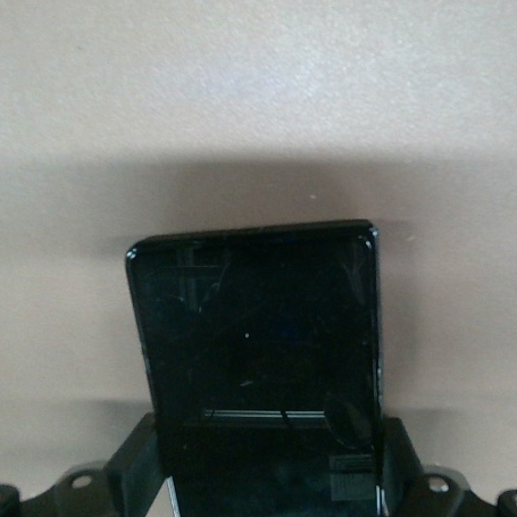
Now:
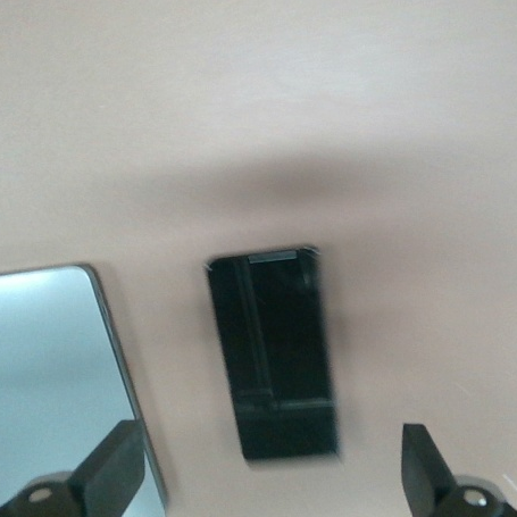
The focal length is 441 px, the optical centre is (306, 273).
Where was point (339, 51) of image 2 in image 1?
out of view
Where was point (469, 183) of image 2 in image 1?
out of view
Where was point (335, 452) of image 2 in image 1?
out of view
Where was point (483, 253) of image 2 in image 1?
out of view
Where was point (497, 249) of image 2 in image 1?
out of view
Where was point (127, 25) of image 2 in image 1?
out of view
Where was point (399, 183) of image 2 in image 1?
out of view
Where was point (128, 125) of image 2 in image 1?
out of view
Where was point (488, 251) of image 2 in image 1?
out of view
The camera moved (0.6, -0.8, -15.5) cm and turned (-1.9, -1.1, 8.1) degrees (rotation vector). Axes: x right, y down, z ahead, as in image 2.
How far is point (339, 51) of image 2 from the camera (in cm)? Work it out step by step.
In image 1: out of view, so can't triangulate
Depth by eye ≈ 24.8 cm
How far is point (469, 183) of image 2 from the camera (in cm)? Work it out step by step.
In image 1: out of view, so can't triangulate
Depth by eye ≈ 27.1 cm
